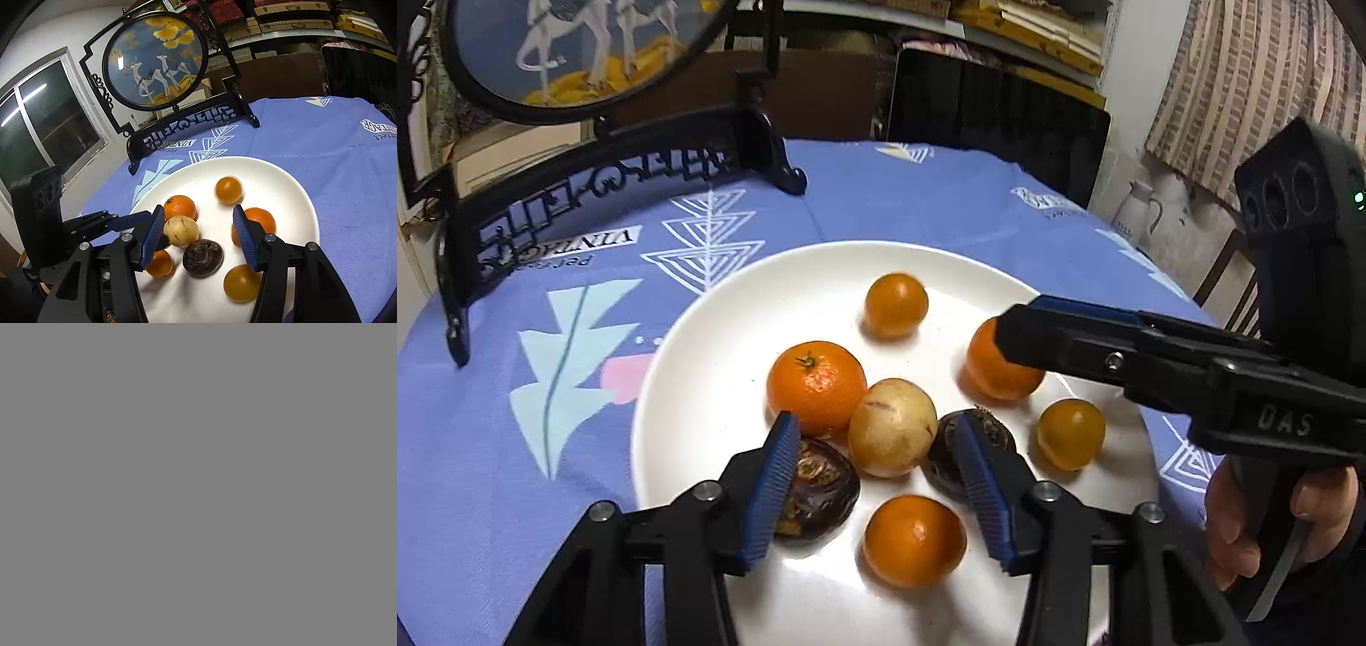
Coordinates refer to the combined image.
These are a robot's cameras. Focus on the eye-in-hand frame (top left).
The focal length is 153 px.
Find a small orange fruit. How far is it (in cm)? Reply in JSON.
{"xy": [228, 190], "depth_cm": 18.3}
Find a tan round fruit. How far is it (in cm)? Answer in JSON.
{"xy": [180, 232], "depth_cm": 15.7}
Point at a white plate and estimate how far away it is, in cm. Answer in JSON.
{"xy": [285, 179], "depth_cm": 16.5}
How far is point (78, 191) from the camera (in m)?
0.944
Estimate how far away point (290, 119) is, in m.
0.324
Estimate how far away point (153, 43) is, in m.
0.289
